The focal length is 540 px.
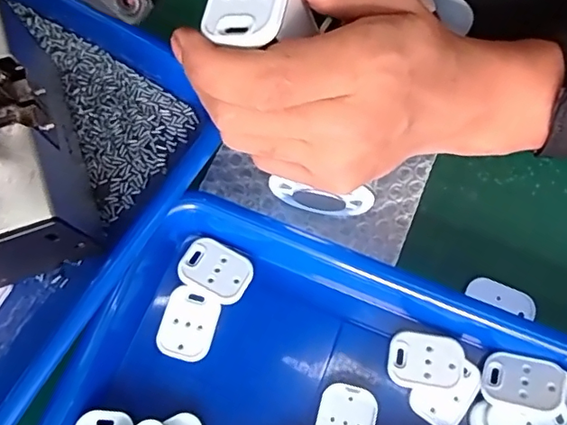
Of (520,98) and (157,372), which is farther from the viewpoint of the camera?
(157,372)

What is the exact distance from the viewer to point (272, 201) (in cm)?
31.7

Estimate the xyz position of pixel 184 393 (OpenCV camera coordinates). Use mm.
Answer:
(-54, 98, 291)

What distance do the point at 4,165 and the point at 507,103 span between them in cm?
23.3

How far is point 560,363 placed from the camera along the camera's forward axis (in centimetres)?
28.0

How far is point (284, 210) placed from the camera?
0.32m

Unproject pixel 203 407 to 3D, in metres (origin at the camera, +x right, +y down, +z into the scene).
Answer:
(-0.043, 0.105, 0.289)

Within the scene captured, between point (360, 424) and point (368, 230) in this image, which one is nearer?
point (360, 424)

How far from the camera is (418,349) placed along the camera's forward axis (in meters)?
0.29

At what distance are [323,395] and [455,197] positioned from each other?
14.2 cm

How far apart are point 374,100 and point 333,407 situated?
16.9 centimetres

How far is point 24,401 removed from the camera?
10.41 inches

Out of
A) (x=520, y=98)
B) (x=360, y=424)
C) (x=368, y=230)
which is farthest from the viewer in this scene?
(x=368, y=230)

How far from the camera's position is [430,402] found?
28.7 centimetres

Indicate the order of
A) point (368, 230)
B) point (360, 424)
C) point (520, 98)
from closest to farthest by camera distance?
point (520, 98) → point (360, 424) → point (368, 230)

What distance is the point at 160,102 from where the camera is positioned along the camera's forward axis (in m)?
0.33

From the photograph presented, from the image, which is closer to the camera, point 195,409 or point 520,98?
point 520,98

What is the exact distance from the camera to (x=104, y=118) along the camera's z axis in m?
0.33

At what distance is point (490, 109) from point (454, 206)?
87 mm

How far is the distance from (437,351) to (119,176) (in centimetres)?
20.8

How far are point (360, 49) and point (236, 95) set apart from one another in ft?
0.15

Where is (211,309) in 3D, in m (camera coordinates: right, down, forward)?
(-0.040, 0.054, 0.299)

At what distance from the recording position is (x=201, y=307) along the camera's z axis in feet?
0.98
